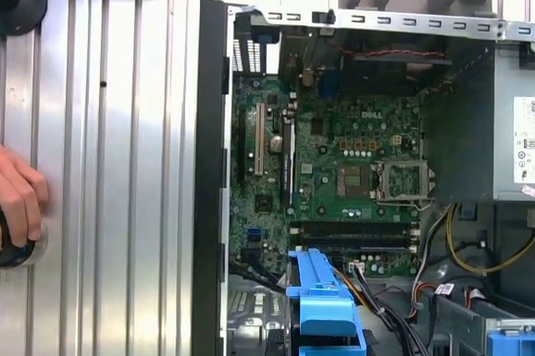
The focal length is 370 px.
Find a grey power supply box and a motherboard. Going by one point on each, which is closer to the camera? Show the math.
Grey power supply box: at (501, 128), depth ≈ 32.6 cm
Motherboard: at (329, 178), depth ≈ 45.7 cm
Comparison: 32.6 < 45.7
Closer to the camera: grey power supply box
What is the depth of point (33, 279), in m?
0.444
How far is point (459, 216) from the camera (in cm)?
48.0
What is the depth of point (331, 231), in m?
0.449
